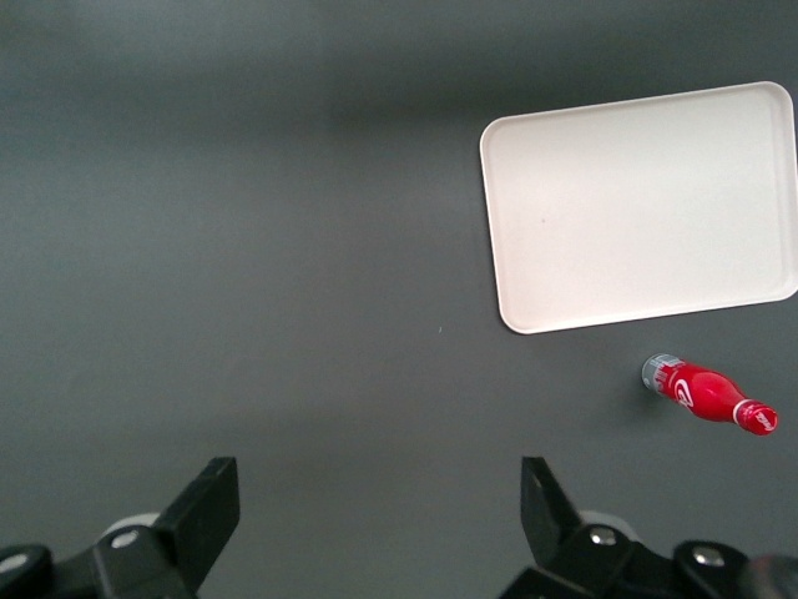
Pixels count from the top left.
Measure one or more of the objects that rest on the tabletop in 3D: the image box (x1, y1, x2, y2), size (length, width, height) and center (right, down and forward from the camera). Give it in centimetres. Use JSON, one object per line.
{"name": "red bottle", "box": [642, 354, 778, 436], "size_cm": [4.1, 4.1, 18.5], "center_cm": [31.7, 9.4, 51.2]}

